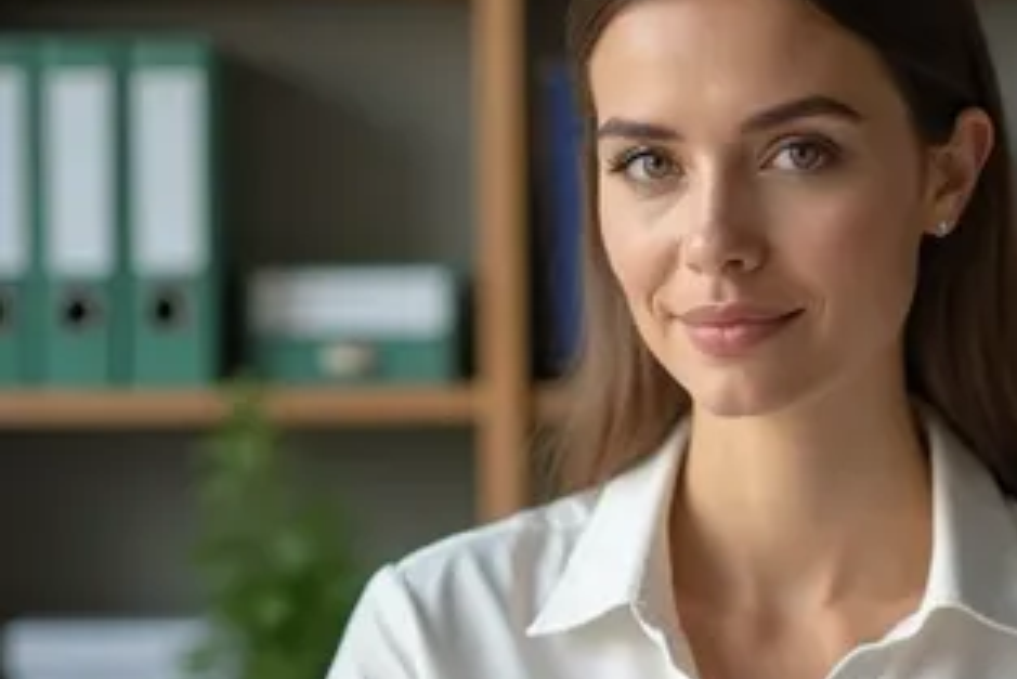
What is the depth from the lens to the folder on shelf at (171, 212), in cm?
342.0
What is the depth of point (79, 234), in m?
3.414
